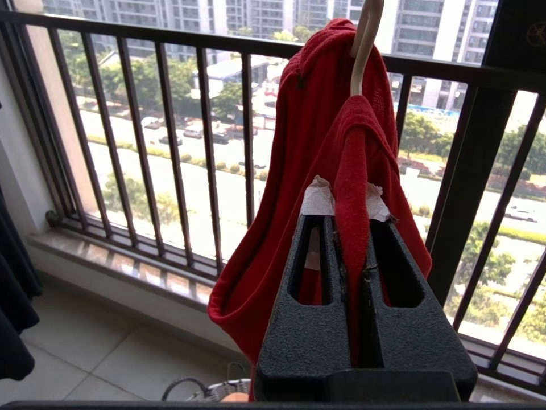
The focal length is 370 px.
Range to the point at 134,222 (metres)? Roughly is fine.

Its depth is about 1.4 m.

which is nearer, the point at 182,80 or the point at 141,320

The point at 182,80, it seems.

Depth-wise, the point at 69,107 or the point at 183,136: which comes first?

That would be the point at 183,136.

Please report the distance between the lens and the point at 544,199. Answer in metres. Roughly is fine.

Approximately 0.7 m.

How far is the point at 73,136 from me, looking through this camera (metres)? Roughly is fine.

Depth: 1.4 m.

Could you tell me how far apart the point at 141,320 and the point at 73,136 really are (metres)? Roughly is fine.

It comes to 0.7 m.

